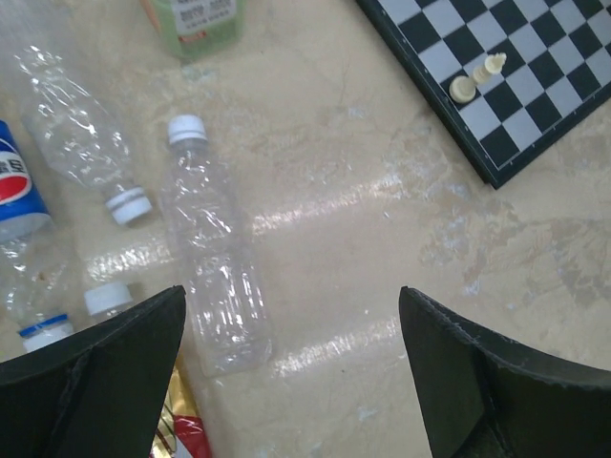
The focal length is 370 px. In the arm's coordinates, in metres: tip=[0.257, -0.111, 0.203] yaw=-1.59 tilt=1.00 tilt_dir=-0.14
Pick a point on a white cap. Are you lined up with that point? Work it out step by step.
White cap: pixel (187, 126)
Spot straight below the gripper: (260, 291)
Error right in the picture ~ -0.066 m
Error up in the picture ~ 0.133 m
Picture right, in the arm's axes = (cos(yaw), sin(yaw)) = (cos(-1.59), sin(-1.59)) = (-0.019, -1.000)
Picture up, in the arm's axes = (-sin(yaw), cos(yaw)) = (1.000, -0.019)
Move = error right * picture right + error up * picture up = -0.066 * (-0.019, -1.000) + 0.133 * (1.000, -0.019) = (0.134, 0.063) m
Goal = tip + move = (0.257, -0.111) + (0.134, 0.063) = (0.391, -0.048) m
Length of the move = sqrt(0.134**2 + 0.063**2) = 0.148 m
Lined up (within 0.02 m)? 0.148 >= 0.02, so no
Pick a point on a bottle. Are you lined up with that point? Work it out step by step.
Bottle: pixel (206, 234)
Spot straight below the gripper: (260, 291)
Error right in the picture ~ -0.049 m
Error up in the picture ~ 0.049 m
Picture right, in the arm's axes = (cos(yaw), sin(yaw)) = (cos(-1.59), sin(-1.59)) = (-0.019, -1.000)
Picture up, in the arm's axes = (-sin(yaw), cos(yaw)) = (1.000, -0.019)
Move = error right * picture right + error up * picture up = -0.049 * (-0.019, -1.000) + 0.049 * (1.000, -0.019) = (0.050, 0.048) m
Goal = tip + move = (0.257, -0.111) + (0.050, 0.048) = (0.307, -0.063) m
Length of the move = sqrt(0.050**2 + 0.048**2) = 0.069 m
Lined up (within 0.02 m)? 0.069 >= 0.02, so no
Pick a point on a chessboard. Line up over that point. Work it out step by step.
Chessboard: pixel (552, 81)
Spot straight below the gripper: (260, 291)
Error right in the picture ~ 0.310 m
Error up in the picture ~ 0.227 m
Picture right, in the arm's axes = (cos(yaw), sin(yaw)) = (cos(-1.59), sin(-1.59)) = (-0.019, -1.000)
Picture up, in the arm's axes = (-sin(yaw), cos(yaw)) = (1.000, -0.019)
Move = error right * picture right + error up * picture up = 0.310 * (-0.019, -1.000) + 0.227 * (1.000, -0.019) = (0.221, -0.314) m
Goal = tip + move = (0.257, -0.111) + (0.221, -0.314) = (0.478, -0.425) m
Length of the move = sqrt(0.221**2 + (-0.314)**2) = 0.384 m
Lined up to begin with (within 0.02 m)? 0.384 >= 0.02, so no
